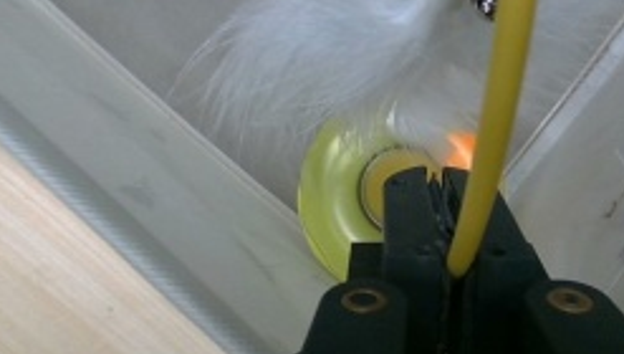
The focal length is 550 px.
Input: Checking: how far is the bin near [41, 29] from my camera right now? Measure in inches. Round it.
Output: Approximately 12 inches.
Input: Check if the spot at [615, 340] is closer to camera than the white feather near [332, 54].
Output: Yes.
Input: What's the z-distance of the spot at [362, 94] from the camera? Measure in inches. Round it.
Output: About 11 inches from the camera.
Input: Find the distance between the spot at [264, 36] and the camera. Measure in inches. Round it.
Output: Approximately 12 inches.
